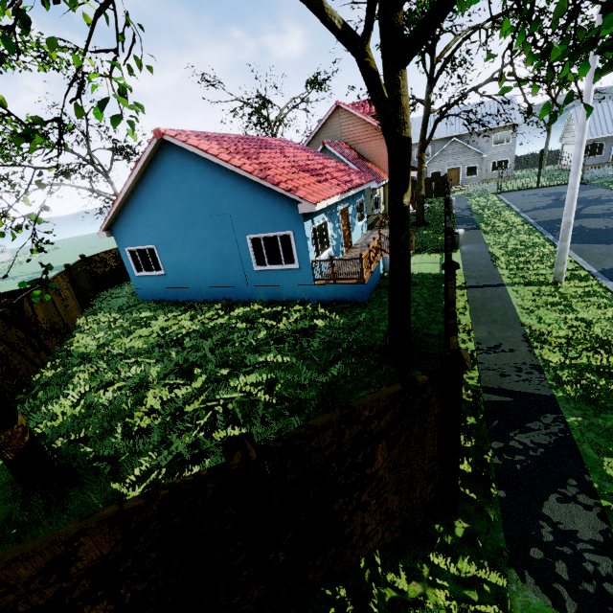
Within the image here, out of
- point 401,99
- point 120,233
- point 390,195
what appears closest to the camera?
point 401,99

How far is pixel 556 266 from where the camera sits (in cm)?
1032

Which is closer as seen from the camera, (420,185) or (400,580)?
(400,580)

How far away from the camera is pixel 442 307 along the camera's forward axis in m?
10.1

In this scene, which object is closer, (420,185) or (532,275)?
(532,275)

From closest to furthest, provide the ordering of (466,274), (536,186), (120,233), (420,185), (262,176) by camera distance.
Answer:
(262,176)
(466,274)
(120,233)
(420,185)
(536,186)

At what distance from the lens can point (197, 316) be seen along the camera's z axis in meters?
12.3

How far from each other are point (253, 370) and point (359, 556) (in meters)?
5.40

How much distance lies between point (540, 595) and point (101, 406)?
28.8 feet

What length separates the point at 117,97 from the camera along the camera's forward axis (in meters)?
2.37

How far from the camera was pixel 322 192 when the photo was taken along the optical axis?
11.2m

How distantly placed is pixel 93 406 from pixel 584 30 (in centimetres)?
1077

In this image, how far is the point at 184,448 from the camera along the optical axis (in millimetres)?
6012

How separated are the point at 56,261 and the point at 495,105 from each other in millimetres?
59872

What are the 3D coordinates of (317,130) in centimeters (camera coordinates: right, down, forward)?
(93, -1484, 2588)

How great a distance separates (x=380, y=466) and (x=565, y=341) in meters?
6.89

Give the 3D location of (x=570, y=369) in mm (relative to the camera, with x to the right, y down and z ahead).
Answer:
(5704, 1356, 6625)

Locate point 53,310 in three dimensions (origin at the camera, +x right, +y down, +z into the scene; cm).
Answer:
(-1042, 18, 1260)

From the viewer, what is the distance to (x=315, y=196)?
10641 millimetres

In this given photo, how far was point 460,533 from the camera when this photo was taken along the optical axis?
13.7 ft

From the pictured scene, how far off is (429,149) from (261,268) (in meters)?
38.5

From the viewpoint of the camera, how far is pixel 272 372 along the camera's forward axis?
316 inches

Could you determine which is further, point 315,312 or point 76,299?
point 76,299
